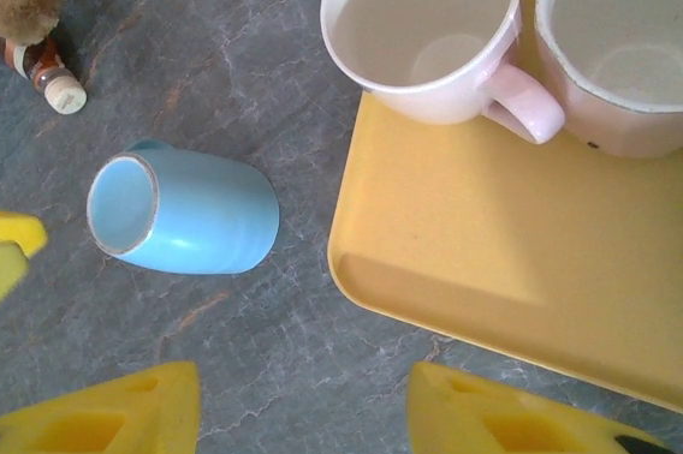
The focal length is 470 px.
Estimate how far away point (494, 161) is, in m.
0.264
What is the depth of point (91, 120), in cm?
43.9
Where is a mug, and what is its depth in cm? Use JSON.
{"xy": [171, 210], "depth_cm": 25.4}
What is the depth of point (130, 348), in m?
0.388
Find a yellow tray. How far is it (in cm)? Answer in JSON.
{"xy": [534, 254], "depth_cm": 25.0}
